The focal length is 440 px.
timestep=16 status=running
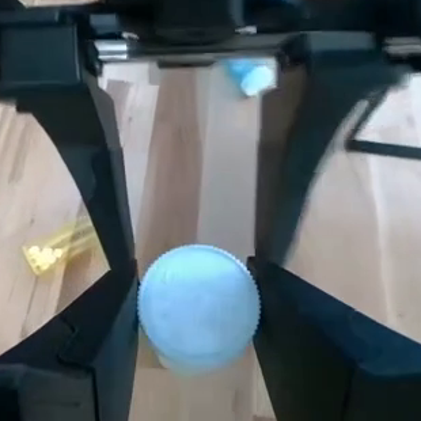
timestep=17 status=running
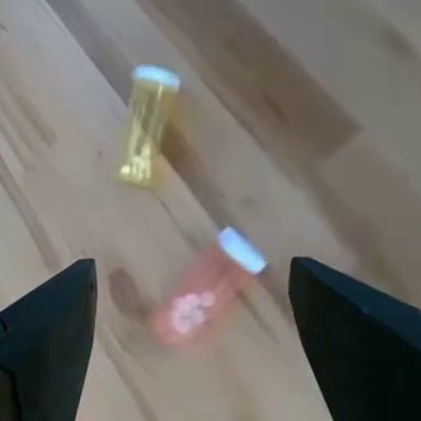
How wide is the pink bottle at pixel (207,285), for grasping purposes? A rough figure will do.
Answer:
3 cm.
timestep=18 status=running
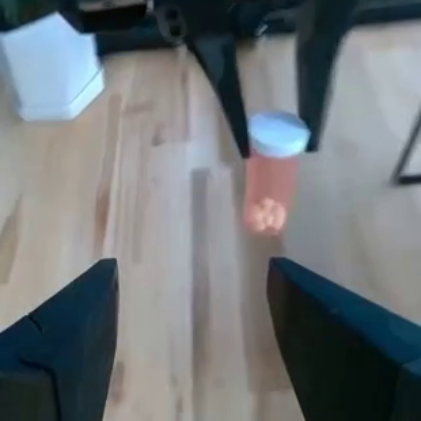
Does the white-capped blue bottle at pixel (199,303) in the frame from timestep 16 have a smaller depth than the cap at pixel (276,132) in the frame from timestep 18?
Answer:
Yes.
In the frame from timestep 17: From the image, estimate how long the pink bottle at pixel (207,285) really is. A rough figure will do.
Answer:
7 cm.
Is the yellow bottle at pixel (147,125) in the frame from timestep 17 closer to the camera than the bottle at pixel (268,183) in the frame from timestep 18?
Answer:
No.
